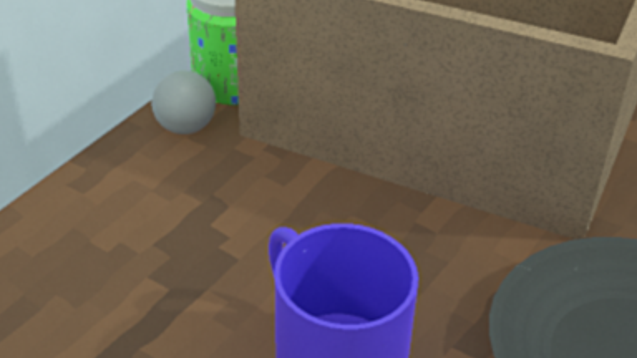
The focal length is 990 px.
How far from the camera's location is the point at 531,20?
90.5 centimetres

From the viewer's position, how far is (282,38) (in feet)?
2.595

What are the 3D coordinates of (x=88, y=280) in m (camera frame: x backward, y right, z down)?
(-0.745, -0.177, 0.079)

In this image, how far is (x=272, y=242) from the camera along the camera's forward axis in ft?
2.276

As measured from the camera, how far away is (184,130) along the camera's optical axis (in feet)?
2.809

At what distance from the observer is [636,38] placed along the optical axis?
27.45 inches

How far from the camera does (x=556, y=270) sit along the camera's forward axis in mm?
746

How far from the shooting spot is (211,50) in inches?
34.20

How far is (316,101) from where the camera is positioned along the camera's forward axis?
2.683 ft

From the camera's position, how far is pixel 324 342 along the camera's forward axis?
24.09 inches
